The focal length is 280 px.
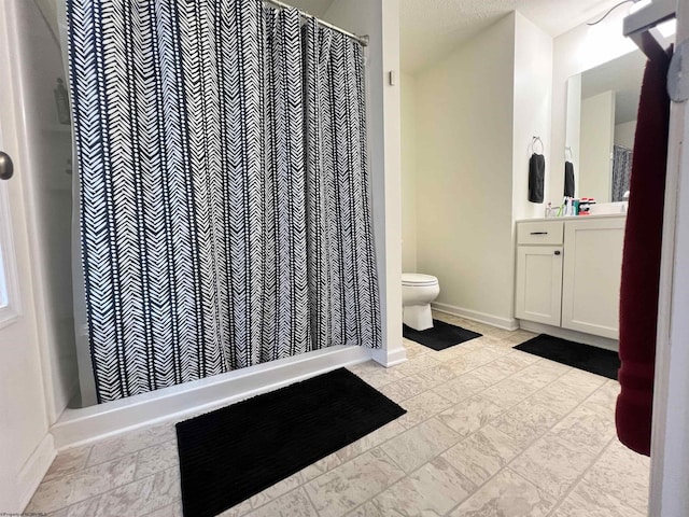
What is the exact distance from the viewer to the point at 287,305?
1.49m

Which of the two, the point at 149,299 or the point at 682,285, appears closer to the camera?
the point at 682,285

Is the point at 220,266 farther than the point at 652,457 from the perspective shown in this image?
Yes

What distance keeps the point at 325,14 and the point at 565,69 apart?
187 cm

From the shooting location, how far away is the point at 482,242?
7.59 feet

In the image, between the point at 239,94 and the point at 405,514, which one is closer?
the point at 405,514

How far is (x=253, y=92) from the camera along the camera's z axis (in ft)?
4.32

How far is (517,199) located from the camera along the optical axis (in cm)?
212

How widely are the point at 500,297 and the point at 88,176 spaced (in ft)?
8.34

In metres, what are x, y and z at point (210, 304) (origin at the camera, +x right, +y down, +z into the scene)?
(-0.59, 0.20, 1.25)

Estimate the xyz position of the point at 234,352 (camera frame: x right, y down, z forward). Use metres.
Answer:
(-0.54, 0.46, 1.39)

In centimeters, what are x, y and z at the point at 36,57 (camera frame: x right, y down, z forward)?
(-115, -75, 106)

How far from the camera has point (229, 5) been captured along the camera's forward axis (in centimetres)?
125

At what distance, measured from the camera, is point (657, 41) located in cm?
41

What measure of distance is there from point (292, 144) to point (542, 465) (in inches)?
64.2

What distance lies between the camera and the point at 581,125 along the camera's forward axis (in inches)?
84.9

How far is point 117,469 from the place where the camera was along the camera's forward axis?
94cm

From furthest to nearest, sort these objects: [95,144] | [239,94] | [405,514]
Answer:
[239,94] → [95,144] → [405,514]

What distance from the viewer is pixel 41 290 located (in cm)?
101

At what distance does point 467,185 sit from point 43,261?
260cm

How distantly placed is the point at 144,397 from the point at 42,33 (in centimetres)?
150

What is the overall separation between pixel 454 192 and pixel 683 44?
7.45 ft

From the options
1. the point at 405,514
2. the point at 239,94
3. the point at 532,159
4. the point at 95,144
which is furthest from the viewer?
the point at 532,159
